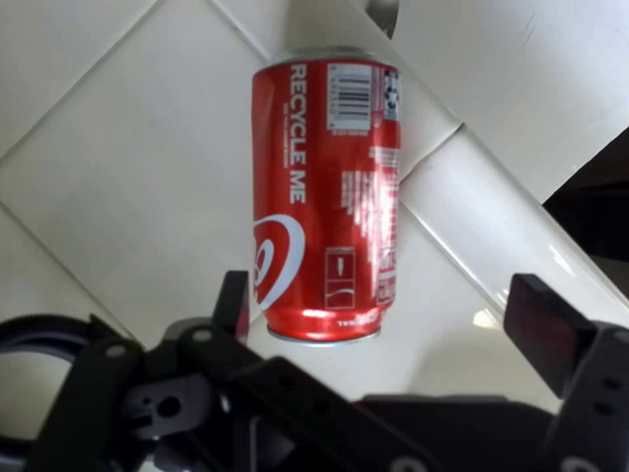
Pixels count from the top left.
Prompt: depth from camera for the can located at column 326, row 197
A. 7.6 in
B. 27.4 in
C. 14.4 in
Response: A

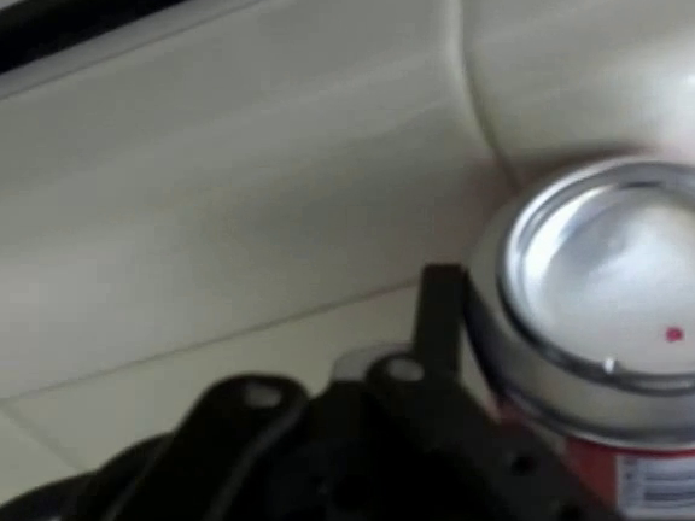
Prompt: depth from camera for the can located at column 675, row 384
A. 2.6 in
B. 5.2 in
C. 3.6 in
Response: B

